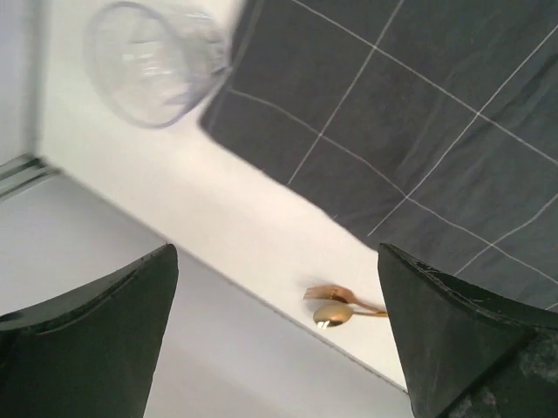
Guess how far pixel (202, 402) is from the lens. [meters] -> roughly 0.402 meters
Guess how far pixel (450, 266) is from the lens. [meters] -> roughly 0.340 meters
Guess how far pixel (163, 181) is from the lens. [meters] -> roughly 0.401 meters
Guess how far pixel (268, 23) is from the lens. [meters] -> roughly 0.273 meters
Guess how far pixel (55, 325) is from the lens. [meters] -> roughly 0.069 meters
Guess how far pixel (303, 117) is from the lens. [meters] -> roughly 0.307 meters
